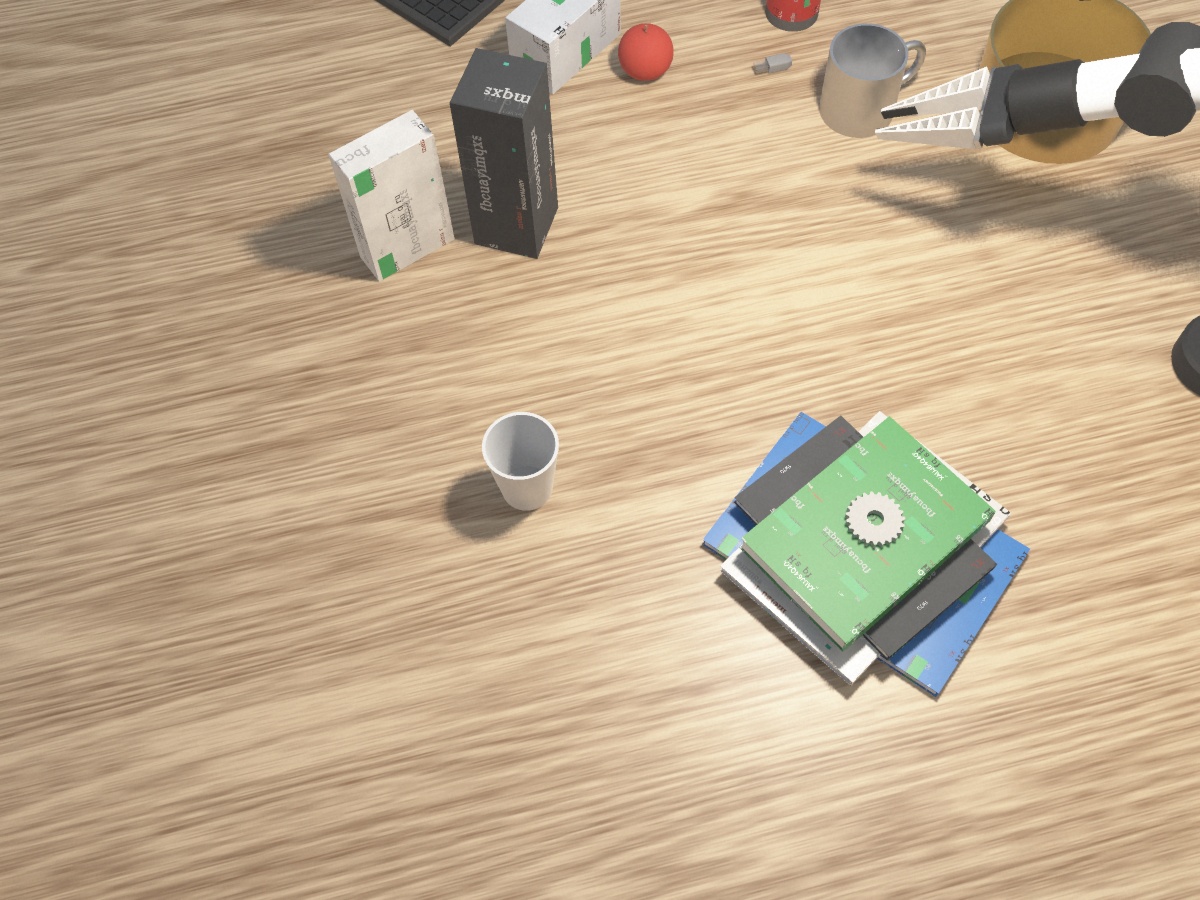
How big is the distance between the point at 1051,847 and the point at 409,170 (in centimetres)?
83.4

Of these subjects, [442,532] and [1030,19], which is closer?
[442,532]

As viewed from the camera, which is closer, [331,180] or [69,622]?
[69,622]

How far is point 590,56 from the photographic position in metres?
1.458

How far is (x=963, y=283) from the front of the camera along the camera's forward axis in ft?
4.286

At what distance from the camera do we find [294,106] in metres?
1.442

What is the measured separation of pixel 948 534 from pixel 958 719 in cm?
16.0

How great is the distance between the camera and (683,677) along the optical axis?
3.658 feet

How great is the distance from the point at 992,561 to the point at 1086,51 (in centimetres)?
65.7

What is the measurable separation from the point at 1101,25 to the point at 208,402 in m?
1.037

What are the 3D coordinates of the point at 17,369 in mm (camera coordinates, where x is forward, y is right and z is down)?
(1282, -589, -81)

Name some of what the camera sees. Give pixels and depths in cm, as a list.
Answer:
- box [506, 151]: 119.4 cm
- mug [859, 96]: 134.7 cm

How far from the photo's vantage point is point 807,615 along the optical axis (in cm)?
110.3

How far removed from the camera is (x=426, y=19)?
4.865ft

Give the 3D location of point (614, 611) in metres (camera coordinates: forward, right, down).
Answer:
(1.146, 0.013, 0.146)

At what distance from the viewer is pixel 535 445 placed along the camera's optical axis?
46.52 inches

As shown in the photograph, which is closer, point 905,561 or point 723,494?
point 905,561

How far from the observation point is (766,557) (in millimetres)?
1108
